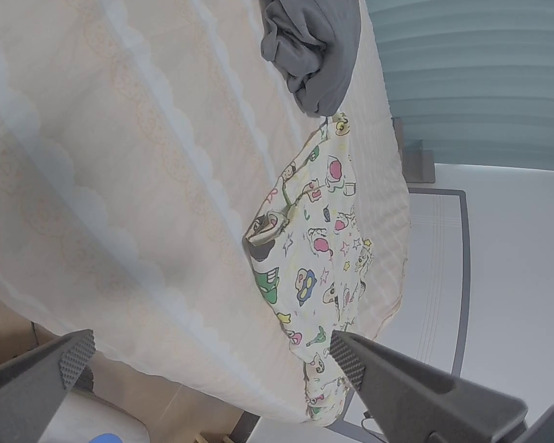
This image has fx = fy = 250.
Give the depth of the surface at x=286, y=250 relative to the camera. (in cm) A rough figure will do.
25 cm
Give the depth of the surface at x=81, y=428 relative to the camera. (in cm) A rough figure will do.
23 cm
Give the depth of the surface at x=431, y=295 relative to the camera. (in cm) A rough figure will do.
123 cm
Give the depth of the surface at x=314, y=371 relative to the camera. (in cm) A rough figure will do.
41 cm
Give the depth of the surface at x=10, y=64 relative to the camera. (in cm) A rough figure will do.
6 cm
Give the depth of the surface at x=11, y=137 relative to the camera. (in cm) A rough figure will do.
7 cm
